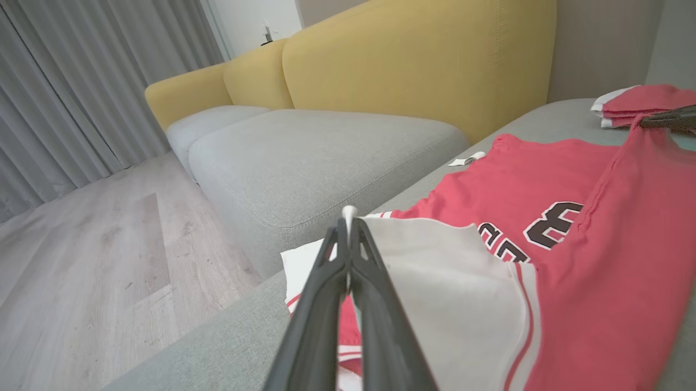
What's the z-distance of the spot at 310,140 from the camera in meters? A rough figure will do.
I'd say 0.7 m.
Work out how far the spot at 140,35 is from the camera's viewpoint. Measure in meters. A rough figure will do.
2.5 m.
Depth to the spot at 476,189, please. Measure in meters. A rough figure will do.
Somewhere near 0.3 m.
How far from the camera would you say the spot at 57,170 is in meters? A rough figure will do.
It's roughly 2.4 m from the lens.
Farther one, the spot at 638,150 or the spot at 111,188?
The spot at 111,188.
